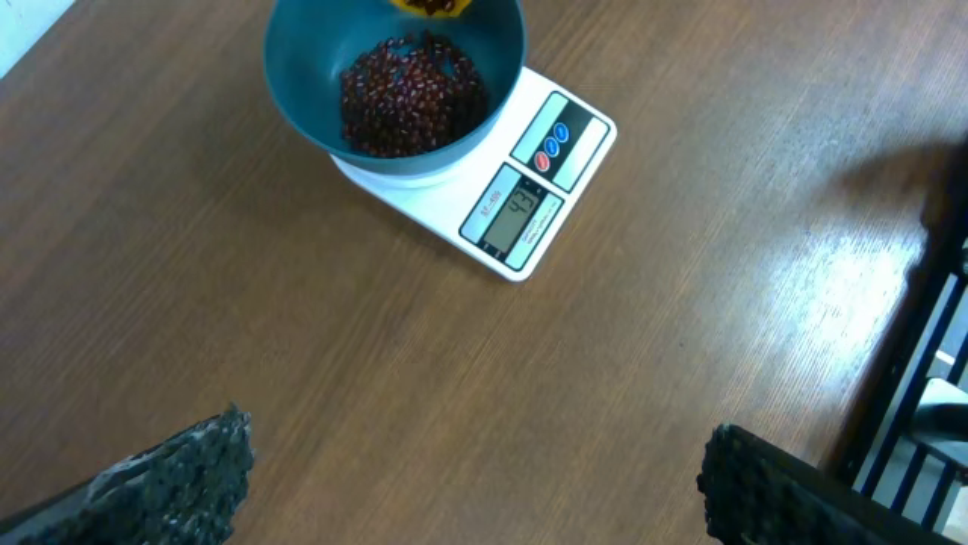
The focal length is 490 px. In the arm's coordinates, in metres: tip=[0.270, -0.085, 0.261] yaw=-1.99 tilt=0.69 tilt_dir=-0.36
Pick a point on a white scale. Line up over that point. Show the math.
White scale: at (567, 159)
Going straight down, the gripper lands at: (502, 405)
Gap right in the picture: about 0.052 m
Gap up in the picture: about 0.186 m
Picture right, in the arm's axes = (cos(yaw), sin(yaw)) = (cos(-1.99), sin(-1.99)) = (-0.407, -0.913)
Picture up, in the arm's axes = (-sin(yaw), cos(yaw)) = (0.913, -0.407)
Move = gap right * picture right + gap up * picture up = 0.052 * (-0.407, -0.913) + 0.186 * (0.913, -0.407) = (0.149, -0.123) m
New position = tip + move = (0.270, -0.085) + (0.149, -0.123) = (0.419, -0.208) m
Length of the move = sqrt(0.149^2 + (-0.123)^2) = 0.193 m
Lined up before moving (within 0.02 m)? 0.193 >= 0.02, so no
